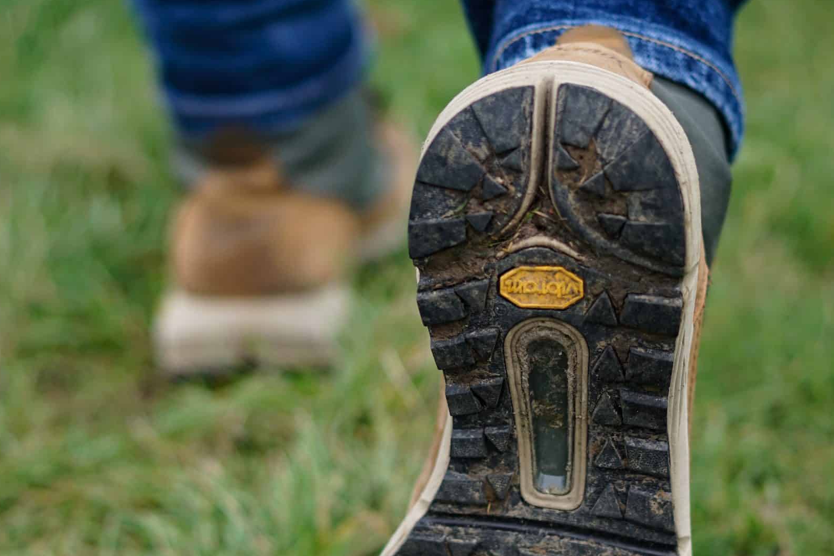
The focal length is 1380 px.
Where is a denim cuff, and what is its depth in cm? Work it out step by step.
Location: (647, 55)
Edge pixels: (494, 39), (738, 85)
Size in pixels = sqrt((738 - 494)^2 + (85 - 39)^2) = 248 px
True size: about 9.8 cm
Depth = focal length * true size / size in pixels = 1380 * 9.8 / 248 = 54.5 cm
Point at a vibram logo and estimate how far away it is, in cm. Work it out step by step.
Location: (541, 287)
Edge pixels: (498, 285), (584, 290)
Size in pixels = sqrt((584 - 498)^2 + (290 - 285)^2) = 86 px
True size: about 3.1 cm
Depth = focal length * true size / size in pixels = 1380 * 3.1 / 86 = 49.7 cm
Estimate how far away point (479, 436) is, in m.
0.538
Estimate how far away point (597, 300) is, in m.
0.503
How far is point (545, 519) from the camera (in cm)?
53.9
